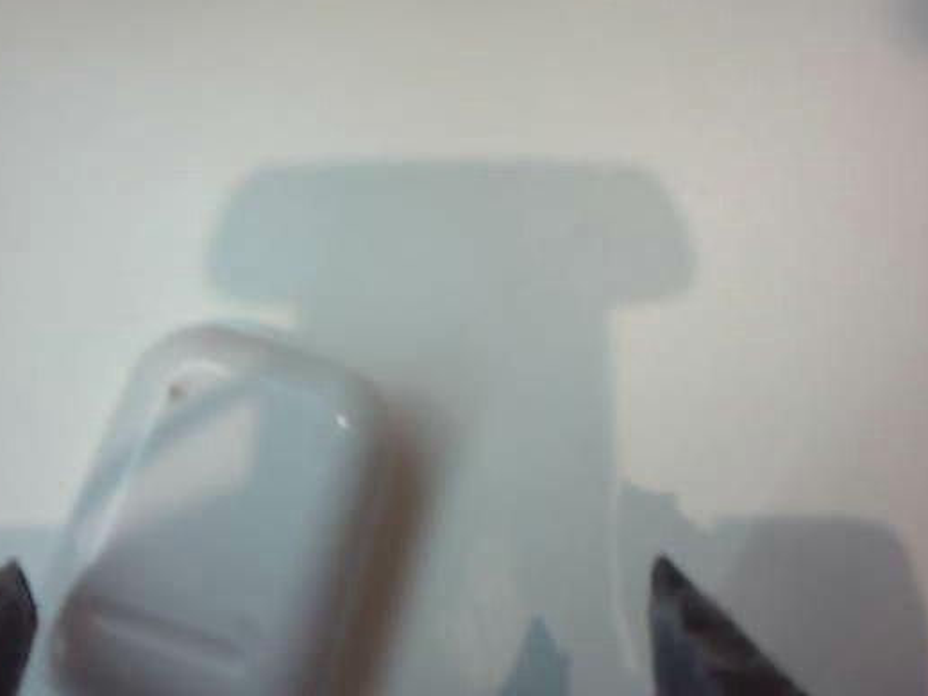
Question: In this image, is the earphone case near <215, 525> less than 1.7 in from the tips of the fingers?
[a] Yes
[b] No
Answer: a

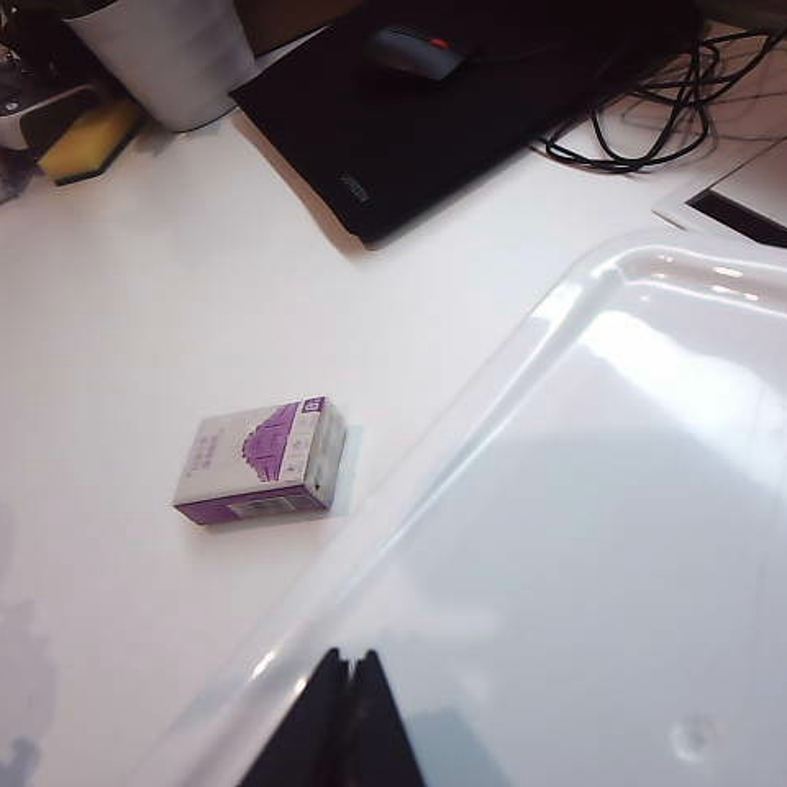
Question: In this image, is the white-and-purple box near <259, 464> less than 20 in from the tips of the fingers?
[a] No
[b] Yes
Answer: b

